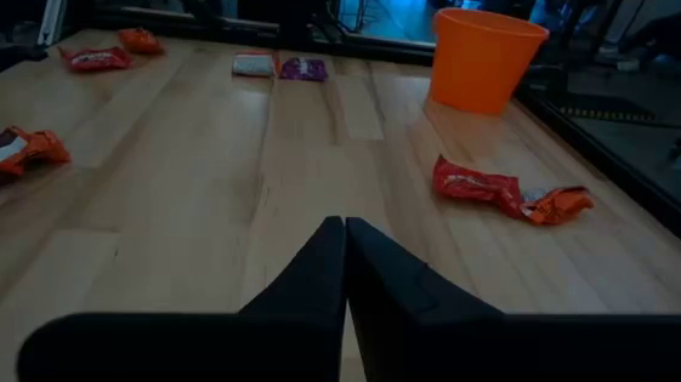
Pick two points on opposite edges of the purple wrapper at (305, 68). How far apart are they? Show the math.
Physical span ≈ 6.7 cm
Edges: (282, 67), (326, 70)
Span in the image = √((326 - 282)² + (70 - 67)²) = 44 px
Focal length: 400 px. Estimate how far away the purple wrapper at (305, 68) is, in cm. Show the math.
Distance = focal length · physical span / span in the image = 400 · 6.7 / 44 = 60.9 cm
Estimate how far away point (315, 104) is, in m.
0.510
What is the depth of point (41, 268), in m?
0.247
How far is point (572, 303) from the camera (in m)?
0.276
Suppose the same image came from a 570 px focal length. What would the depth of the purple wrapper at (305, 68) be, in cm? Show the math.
Distance = focal length · physical span / span in the image = 570 · 6.7 / 44 = 86.8 cm
